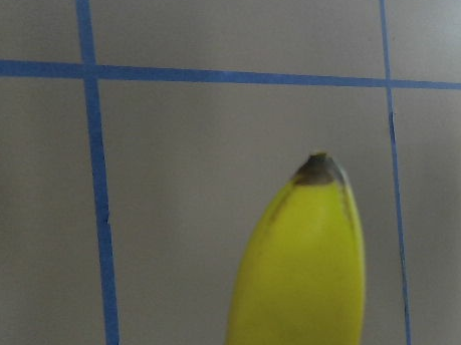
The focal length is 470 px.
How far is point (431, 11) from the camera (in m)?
0.607
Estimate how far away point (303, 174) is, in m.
0.150
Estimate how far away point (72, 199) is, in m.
0.294
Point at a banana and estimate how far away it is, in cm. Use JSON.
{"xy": [295, 316], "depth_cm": 13.0}
